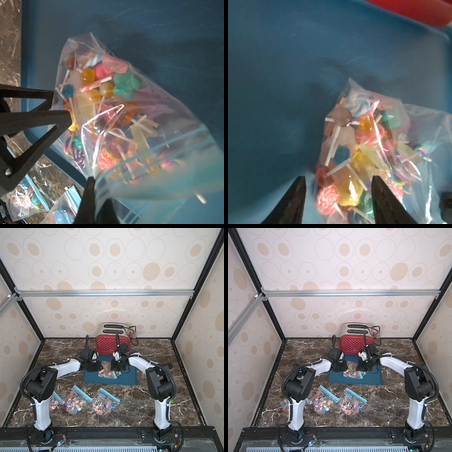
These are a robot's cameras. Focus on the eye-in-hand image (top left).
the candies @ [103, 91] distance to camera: 0.106 metres.
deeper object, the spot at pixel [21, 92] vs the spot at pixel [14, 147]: The spot at pixel [14, 147].
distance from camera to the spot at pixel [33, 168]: 0.252 metres.
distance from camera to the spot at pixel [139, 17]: 0.116 metres.
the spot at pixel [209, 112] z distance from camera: 0.109 metres.
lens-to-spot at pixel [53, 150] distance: 0.208 metres.
